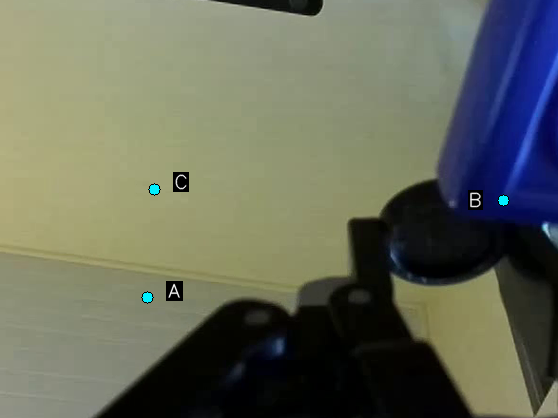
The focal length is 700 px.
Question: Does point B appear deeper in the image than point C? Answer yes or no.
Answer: no

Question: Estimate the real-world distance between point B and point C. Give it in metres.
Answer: 2.13

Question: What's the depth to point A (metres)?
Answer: 2.31

